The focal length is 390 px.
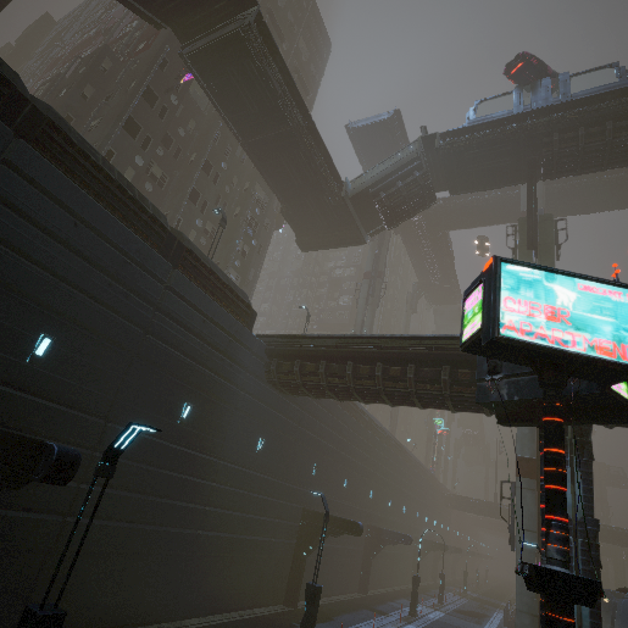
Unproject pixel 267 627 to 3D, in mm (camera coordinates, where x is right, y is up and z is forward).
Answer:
(-2025, -13573, 16289)

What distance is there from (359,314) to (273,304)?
3693 cm

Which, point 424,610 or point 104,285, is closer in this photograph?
point 104,285

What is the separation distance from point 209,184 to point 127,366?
2138 centimetres

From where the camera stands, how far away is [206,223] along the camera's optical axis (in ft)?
106

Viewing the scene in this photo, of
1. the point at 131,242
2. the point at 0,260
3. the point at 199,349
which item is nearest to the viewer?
the point at 0,260

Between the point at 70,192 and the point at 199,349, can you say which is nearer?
the point at 70,192

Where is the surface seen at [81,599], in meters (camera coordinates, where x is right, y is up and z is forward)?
(-7.08, -8.68, 11.17)

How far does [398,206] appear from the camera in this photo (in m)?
29.6

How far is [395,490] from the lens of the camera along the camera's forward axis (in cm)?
3910

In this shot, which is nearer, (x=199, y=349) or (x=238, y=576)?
(x=199, y=349)

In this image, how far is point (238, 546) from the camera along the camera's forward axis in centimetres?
1740

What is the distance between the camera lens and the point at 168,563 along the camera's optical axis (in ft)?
46.4

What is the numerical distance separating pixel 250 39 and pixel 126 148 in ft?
32.1

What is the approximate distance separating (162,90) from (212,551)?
28209 millimetres

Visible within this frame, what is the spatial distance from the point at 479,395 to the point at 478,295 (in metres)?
3.44

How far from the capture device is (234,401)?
17.5 metres

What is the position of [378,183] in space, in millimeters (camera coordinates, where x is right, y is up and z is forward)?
(4739, 9667, 29793)

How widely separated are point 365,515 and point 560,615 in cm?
2964

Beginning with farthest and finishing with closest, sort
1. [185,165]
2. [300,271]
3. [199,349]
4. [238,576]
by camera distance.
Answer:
[300,271]
[185,165]
[238,576]
[199,349]

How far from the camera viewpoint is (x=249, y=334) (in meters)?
18.6

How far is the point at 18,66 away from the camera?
179 feet

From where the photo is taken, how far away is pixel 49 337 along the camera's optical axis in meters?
10.6
